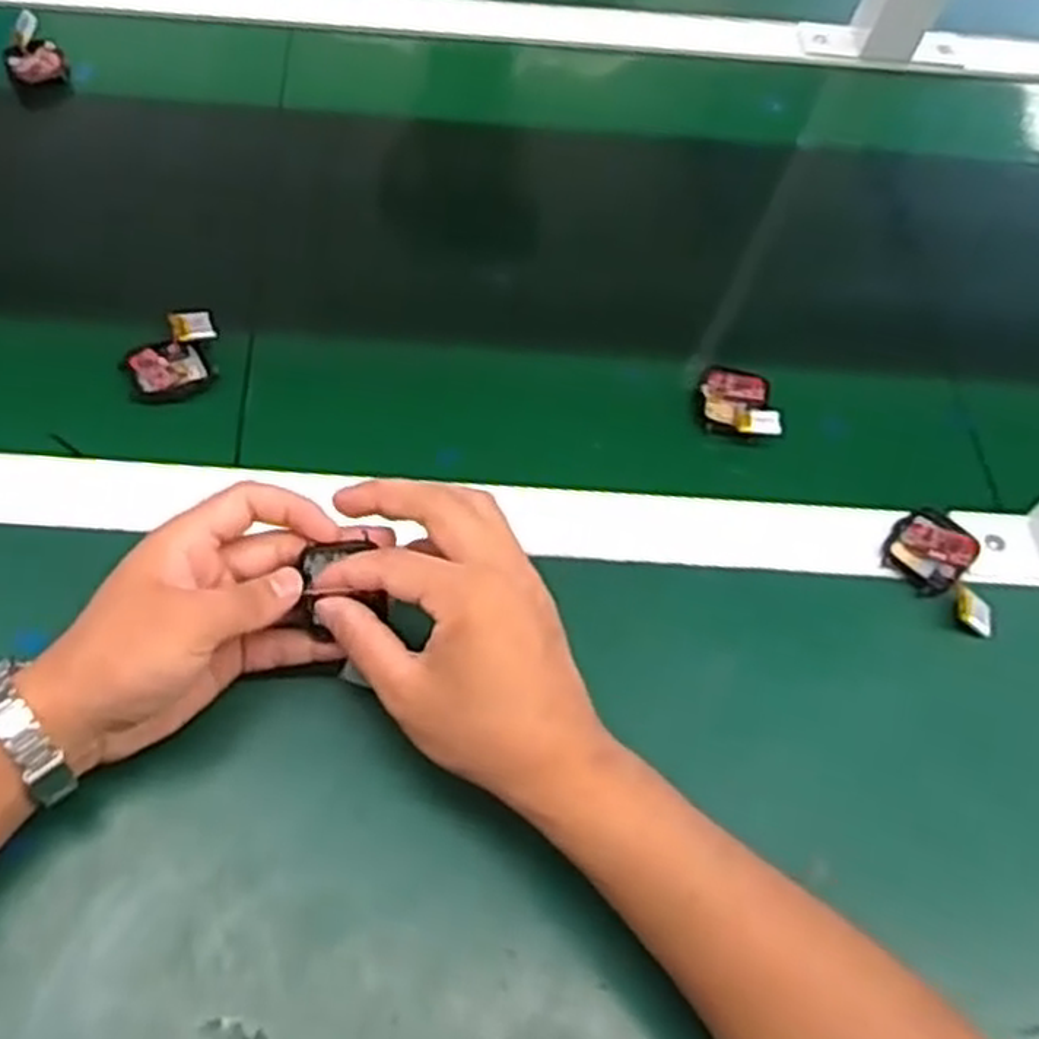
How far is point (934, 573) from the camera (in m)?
0.519
